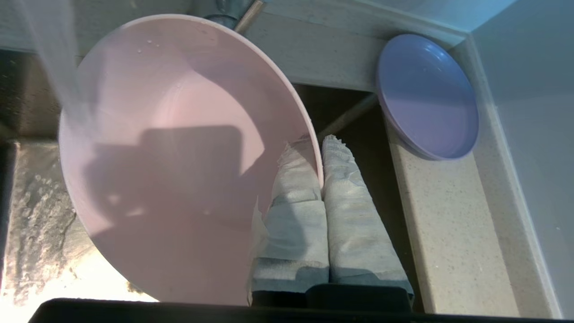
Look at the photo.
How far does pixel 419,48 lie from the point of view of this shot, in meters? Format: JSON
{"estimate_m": 0.478}

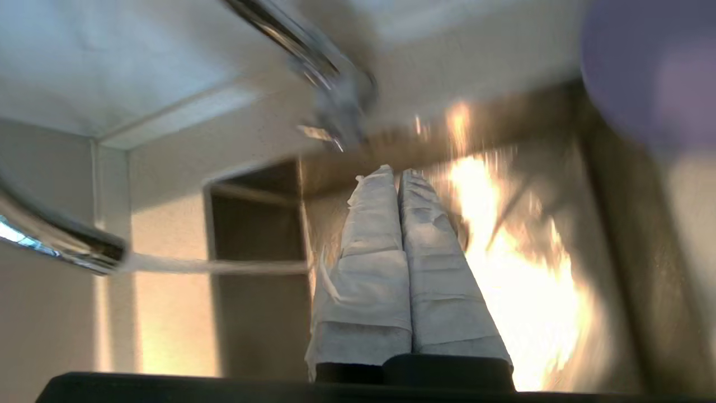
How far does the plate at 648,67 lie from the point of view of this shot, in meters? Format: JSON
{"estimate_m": 0.292}

